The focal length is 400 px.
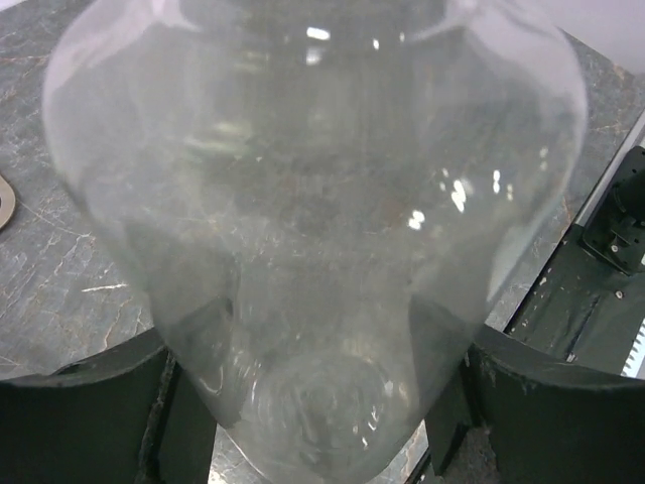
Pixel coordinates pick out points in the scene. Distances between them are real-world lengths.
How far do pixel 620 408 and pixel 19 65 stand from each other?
0.620 m

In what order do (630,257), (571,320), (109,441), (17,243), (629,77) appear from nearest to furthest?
1. (109,441)
2. (17,243)
3. (571,320)
4. (630,257)
5. (629,77)

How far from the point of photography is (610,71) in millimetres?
607

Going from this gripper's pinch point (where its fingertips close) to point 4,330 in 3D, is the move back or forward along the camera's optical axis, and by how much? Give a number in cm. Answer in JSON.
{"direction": "forward", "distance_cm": 19.6}

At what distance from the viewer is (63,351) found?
1.130 feet

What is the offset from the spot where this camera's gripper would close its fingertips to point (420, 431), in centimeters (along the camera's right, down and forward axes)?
(8.6, 15.1, 20.7)

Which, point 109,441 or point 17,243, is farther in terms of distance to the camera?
point 17,243

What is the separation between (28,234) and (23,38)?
0.271 meters

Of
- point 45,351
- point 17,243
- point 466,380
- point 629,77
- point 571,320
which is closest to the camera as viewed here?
point 466,380

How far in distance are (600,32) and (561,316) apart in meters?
0.509

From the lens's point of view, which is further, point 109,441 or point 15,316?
point 15,316

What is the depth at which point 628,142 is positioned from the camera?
54.6 cm

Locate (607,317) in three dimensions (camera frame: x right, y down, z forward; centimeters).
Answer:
(30.4, 8.0, 42.6)

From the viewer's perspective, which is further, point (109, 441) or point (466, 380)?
point (466, 380)

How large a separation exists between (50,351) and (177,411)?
13.25 inches

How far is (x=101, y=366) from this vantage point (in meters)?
0.076

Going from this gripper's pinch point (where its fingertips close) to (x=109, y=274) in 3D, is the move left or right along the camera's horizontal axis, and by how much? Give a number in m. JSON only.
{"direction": "left", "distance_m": 0.208}

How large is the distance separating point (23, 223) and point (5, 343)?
4.62 inches

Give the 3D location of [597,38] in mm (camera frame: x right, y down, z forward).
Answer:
(442, -337, 642)

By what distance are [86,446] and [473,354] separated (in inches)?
2.98

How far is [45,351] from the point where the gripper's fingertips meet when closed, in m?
0.322

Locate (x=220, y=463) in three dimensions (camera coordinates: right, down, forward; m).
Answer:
(-0.090, 0.183, 0.326)

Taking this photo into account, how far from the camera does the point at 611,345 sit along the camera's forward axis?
0.413 meters

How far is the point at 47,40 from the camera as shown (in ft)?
1.581

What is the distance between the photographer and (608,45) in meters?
0.641

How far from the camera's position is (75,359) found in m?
0.343

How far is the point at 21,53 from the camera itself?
1.535 ft
